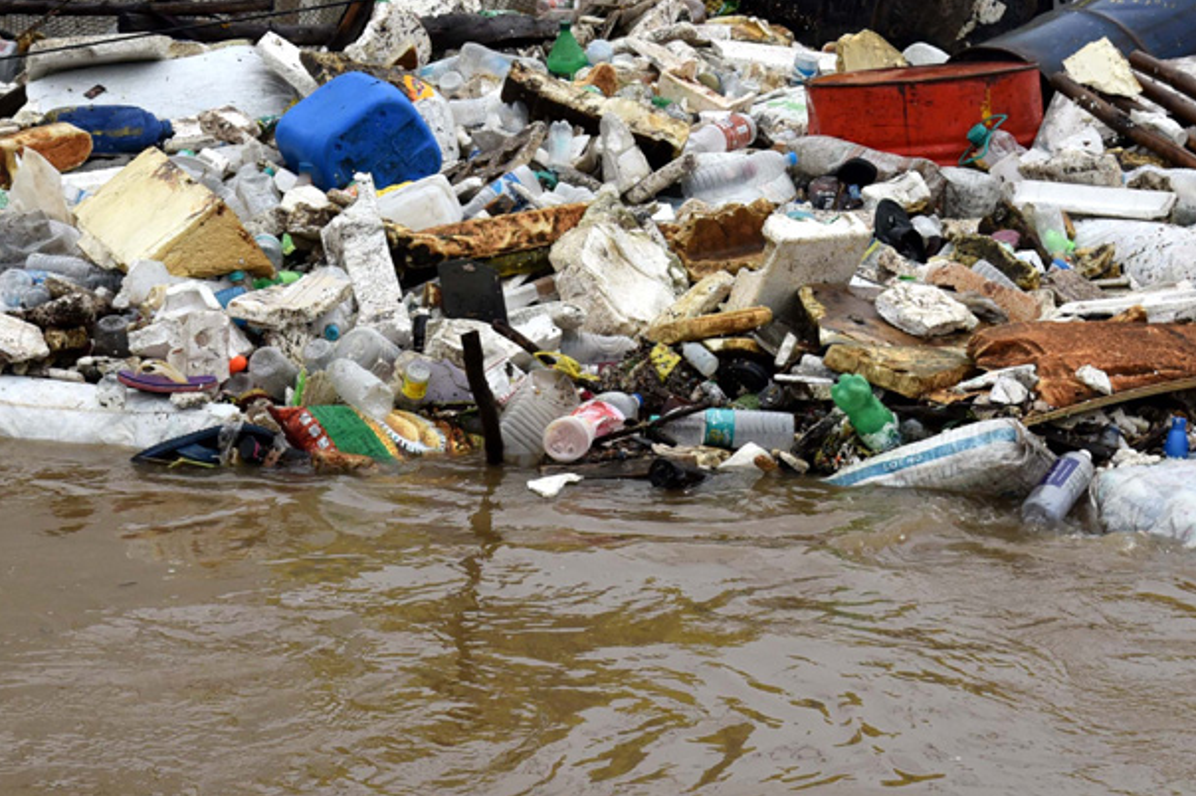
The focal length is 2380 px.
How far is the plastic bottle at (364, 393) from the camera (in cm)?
661.3
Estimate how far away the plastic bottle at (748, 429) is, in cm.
653.5
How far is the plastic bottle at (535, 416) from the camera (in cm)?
650.0
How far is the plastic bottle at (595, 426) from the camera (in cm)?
641.4
